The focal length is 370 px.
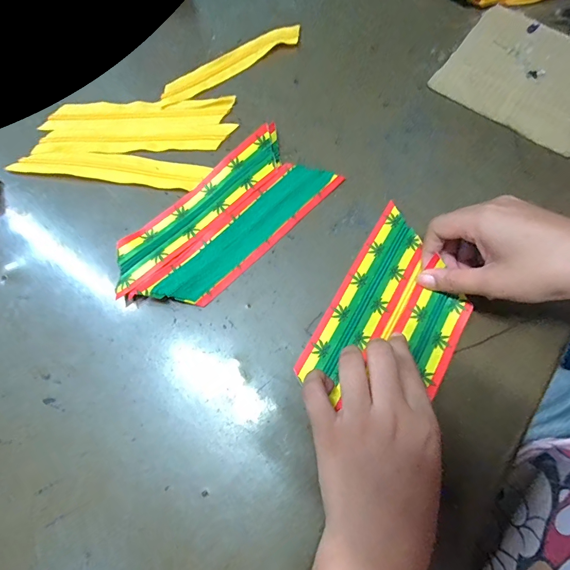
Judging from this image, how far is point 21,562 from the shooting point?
23.1 cm

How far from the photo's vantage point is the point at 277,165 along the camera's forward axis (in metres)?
0.33

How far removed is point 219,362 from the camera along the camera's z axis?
27.6cm

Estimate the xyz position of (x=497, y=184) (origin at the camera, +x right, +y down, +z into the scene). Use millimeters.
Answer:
(196, -93, 338)

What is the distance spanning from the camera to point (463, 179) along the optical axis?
1.126ft

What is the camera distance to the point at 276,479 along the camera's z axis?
25.0cm

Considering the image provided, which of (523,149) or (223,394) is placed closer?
(223,394)

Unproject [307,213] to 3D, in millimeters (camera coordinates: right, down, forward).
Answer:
(20, -64, 324)

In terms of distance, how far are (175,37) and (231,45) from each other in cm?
6.3

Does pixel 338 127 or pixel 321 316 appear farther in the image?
pixel 338 127

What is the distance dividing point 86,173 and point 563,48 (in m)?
0.51

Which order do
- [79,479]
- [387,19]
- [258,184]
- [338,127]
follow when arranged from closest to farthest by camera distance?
[79,479], [258,184], [338,127], [387,19]

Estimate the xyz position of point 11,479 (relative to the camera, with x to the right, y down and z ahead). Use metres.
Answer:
(-0.183, 0.130, 0.245)

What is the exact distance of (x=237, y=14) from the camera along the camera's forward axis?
42.1 centimetres

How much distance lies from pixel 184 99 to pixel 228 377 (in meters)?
0.28

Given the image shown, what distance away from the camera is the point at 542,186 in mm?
333

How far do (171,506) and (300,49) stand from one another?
1.451ft

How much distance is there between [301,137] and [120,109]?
0.595ft

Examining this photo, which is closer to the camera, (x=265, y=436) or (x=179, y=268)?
(x=265, y=436)

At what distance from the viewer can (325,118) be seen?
0.36m

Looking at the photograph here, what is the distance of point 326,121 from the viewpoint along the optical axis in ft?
1.19

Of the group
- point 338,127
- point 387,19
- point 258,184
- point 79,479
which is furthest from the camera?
point 387,19

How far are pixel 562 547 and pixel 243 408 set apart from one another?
0.709ft
